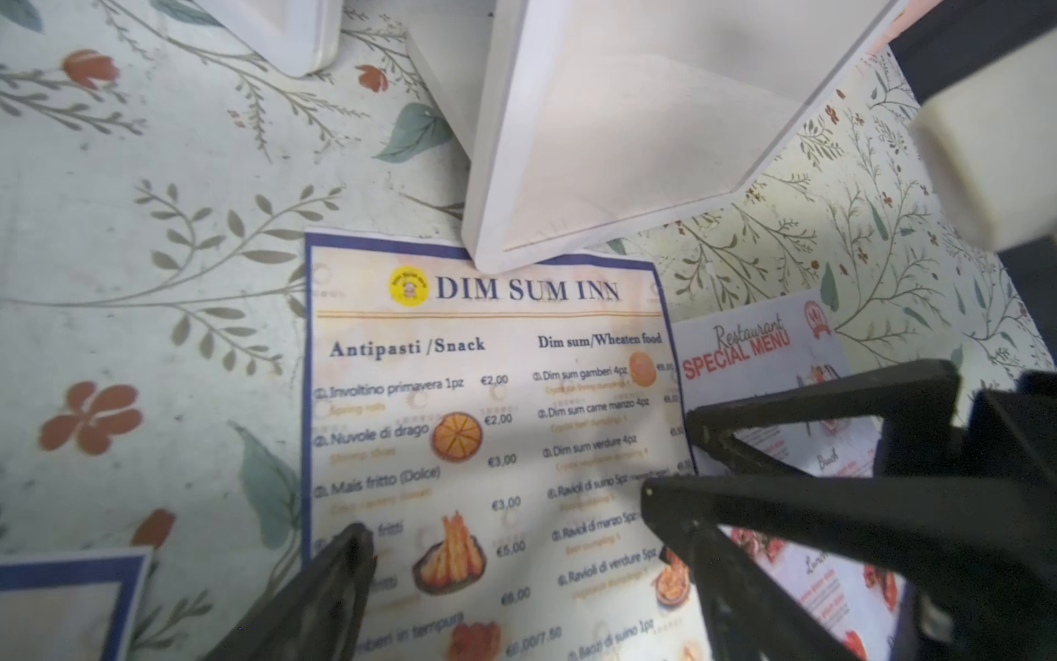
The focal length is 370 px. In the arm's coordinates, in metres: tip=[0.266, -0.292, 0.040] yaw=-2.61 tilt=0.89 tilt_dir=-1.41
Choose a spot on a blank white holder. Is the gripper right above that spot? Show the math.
Blank white holder: pixel (622, 111)
Spot straight below the gripper: (495, 527)
Offset right in the image ≈ 0.016 m
Offset up in the image ≈ 0.110 m
Image right, in the arm's axes = (cos(yaw), sin(yaw)) = (cos(-2.61), sin(-2.61)) = (-0.862, -0.507)
Image up, in the arm's axes = (-sin(yaw), cos(yaw)) = (0.507, -0.862)
Move = offset right * image right + offset up * image up = 0.016 * (-0.862, -0.507) + 0.110 * (0.507, -0.862) = (0.042, -0.103) m
New position = tip + move = (0.266, -0.292) + (0.042, -0.103) = (0.308, -0.395) m
Distance to move = sqrt(0.042^2 + (-0.103)^2) = 0.111 m
Lined up (within 0.02 m)? 0.111 >= 0.02, so no
